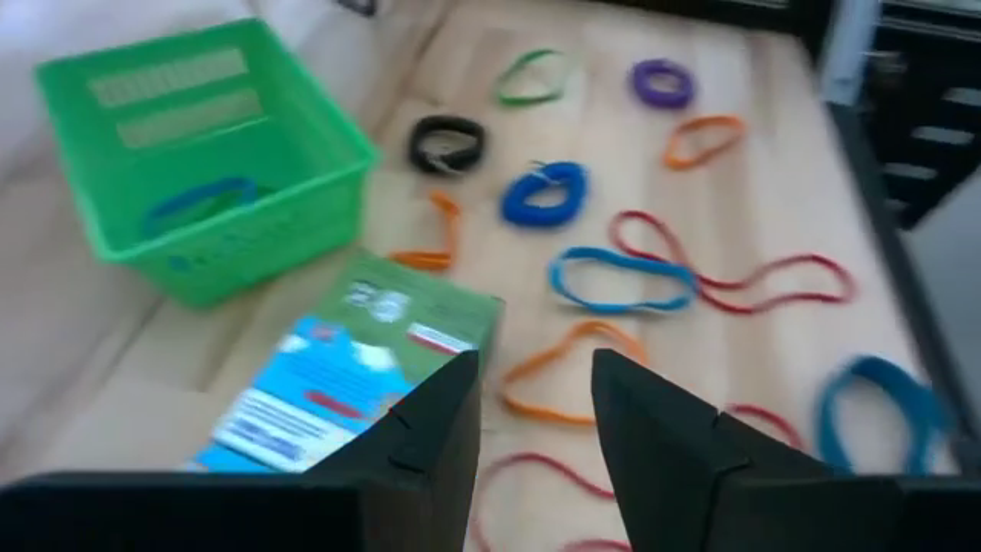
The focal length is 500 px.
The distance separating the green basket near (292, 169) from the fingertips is 0.234 m.
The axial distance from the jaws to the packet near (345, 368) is 0.066 m.
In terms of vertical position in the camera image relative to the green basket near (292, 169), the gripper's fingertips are further down.
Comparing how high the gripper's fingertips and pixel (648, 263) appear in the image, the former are lower.
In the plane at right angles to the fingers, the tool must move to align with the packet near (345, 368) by 0.066 m to the left and 0.039 m down.
